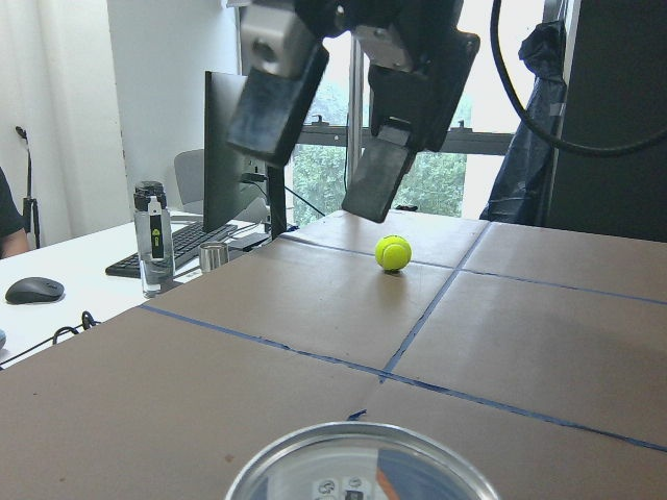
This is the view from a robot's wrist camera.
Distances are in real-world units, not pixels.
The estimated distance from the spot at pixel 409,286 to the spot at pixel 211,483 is 50.4 cm.
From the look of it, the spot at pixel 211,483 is 40.9 cm from the camera.
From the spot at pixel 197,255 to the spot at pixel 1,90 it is 183.2 cm.
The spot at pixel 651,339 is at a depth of 66.4 cm.
